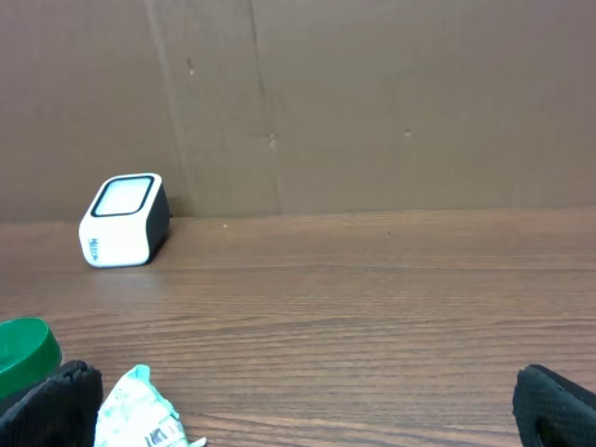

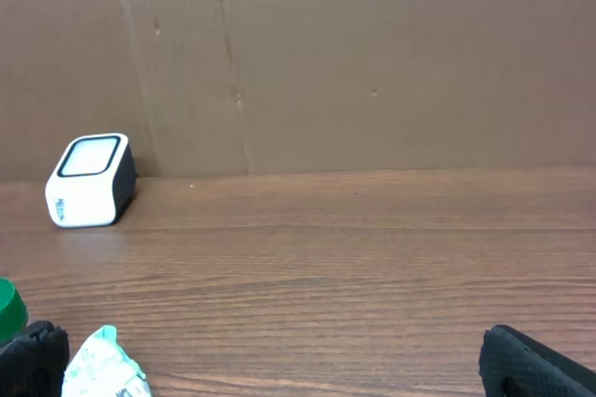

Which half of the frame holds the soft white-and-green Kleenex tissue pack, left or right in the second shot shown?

left

